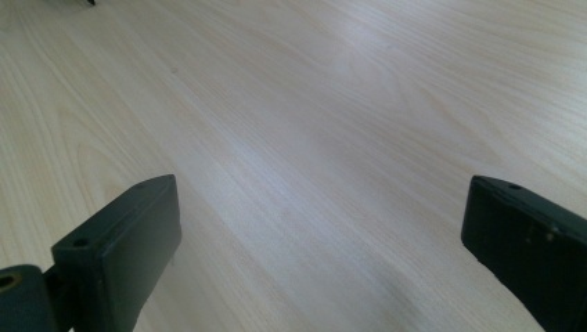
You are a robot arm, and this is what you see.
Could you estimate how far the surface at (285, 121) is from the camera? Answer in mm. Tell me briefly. The surface at (285, 121) is at a depth of 189 mm.
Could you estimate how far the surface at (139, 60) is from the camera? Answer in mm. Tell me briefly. The surface at (139, 60) is at a depth of 230 mm.
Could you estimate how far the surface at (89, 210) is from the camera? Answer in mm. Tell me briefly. The surface at (89, 210) is at a depth of 163 mm.
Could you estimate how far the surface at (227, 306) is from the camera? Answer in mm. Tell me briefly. The surface at (227, 306) is at a depth of 134 mm.
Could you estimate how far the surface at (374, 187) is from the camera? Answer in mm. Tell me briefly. The surface at (374, 187) is at a depth of 161 mm.
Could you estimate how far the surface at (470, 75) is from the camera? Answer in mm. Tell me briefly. The surface at (470, 75) is at a depth of 201 mm.
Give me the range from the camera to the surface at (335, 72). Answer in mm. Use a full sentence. The picture puts the surface at (335, 72) at a depth of 210 mm.
